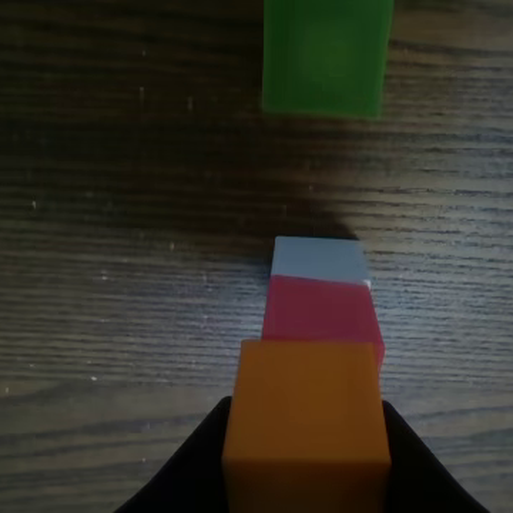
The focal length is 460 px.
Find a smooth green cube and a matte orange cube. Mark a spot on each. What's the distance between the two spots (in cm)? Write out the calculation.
Smooth green cube: at (325, 57), depth ≈ 9.3 cm
Matte orange cube: at (307, 418), depth ≈ 7.7 cm
Difference across the image ≈ 6.8 cm
Depth difference = 9.3 − 7.7 = 1.6 cm
Distance = √(difference across the image² + depth difference²) = √(6.8² + 1.6²) = 7.0 cm
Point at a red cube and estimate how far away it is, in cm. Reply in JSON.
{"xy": [324, 317], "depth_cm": 10.7}
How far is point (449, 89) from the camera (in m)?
0.123
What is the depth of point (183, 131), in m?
0.128
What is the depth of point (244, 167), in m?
0.132
